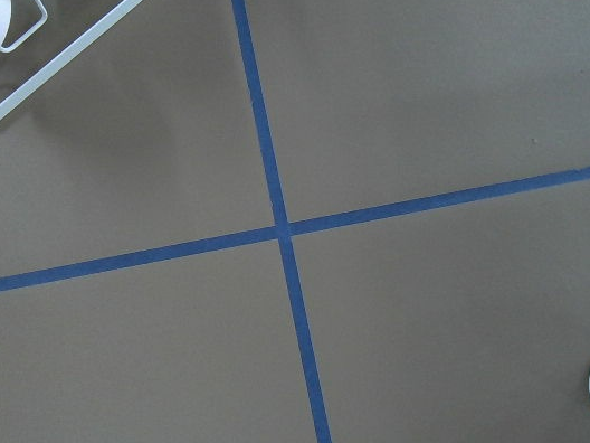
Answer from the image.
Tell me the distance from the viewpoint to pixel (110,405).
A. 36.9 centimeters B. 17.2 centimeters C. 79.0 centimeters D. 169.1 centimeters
A. 36.9 centimeters
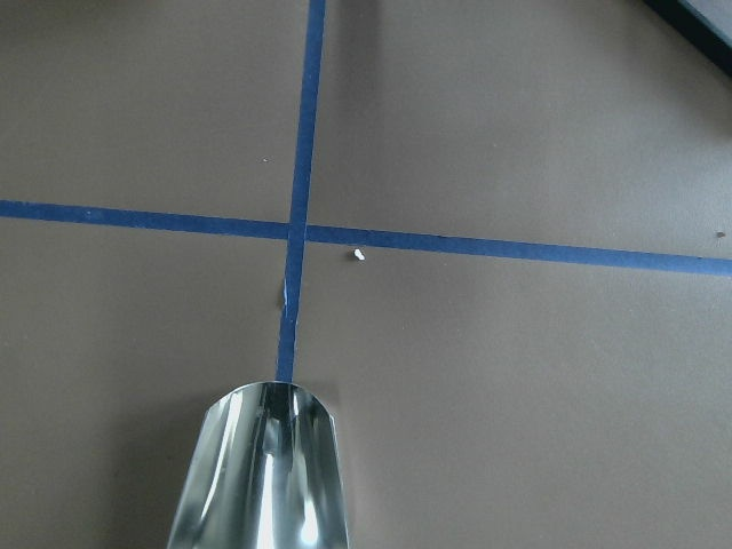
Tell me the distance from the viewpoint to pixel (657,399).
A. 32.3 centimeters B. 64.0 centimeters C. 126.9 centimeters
A. 32.3 centimeters
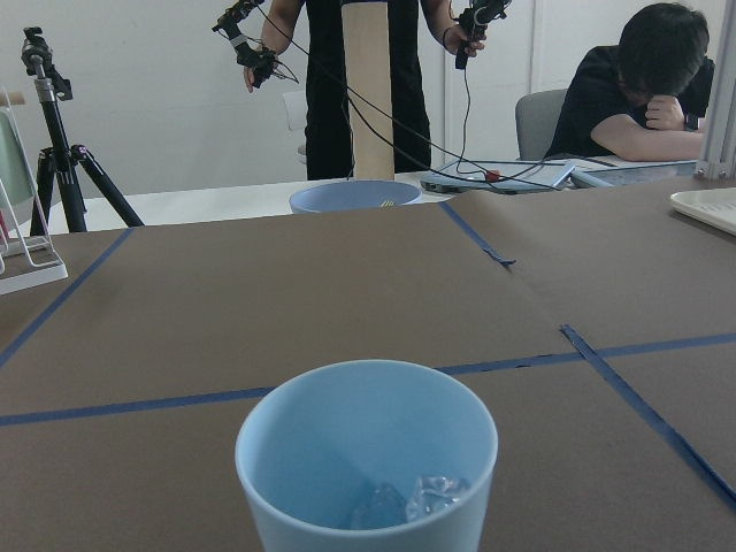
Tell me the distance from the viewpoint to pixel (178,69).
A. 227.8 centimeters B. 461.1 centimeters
A. 227.8 centimeters
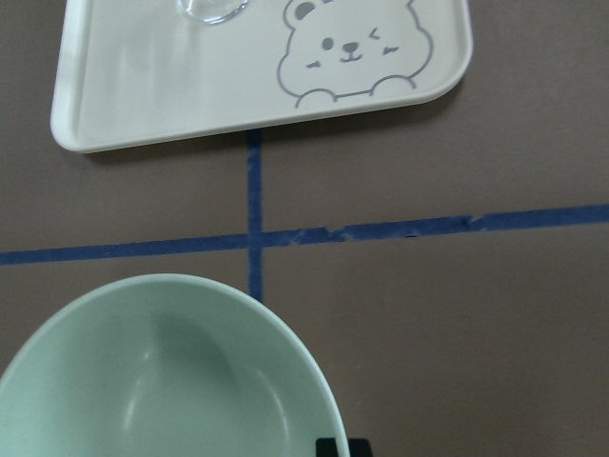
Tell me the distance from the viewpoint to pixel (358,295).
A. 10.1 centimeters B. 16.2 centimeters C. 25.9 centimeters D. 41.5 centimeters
C. 25.9 centimeters
